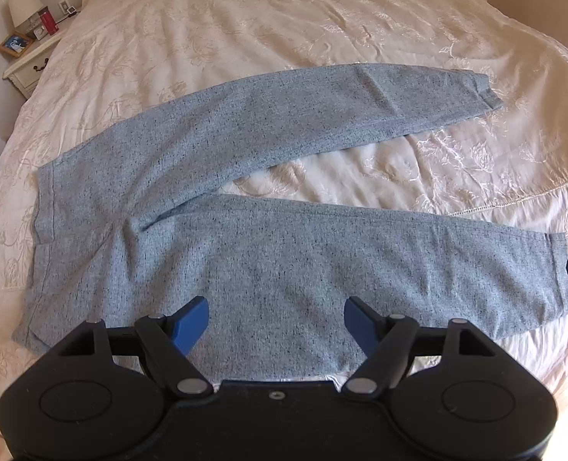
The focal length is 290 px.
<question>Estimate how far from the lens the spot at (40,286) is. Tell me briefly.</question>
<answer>In this image, the depth of the spot at (40,286) is roughly 29.9 centimeters.</answer>
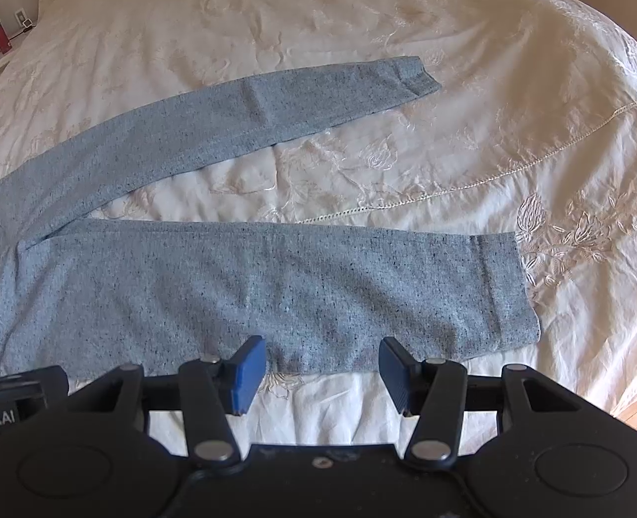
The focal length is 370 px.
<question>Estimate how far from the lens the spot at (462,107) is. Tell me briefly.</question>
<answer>In this image, the depth of the spot at (462,107) is roughly 51.6 centimeters.</answer>
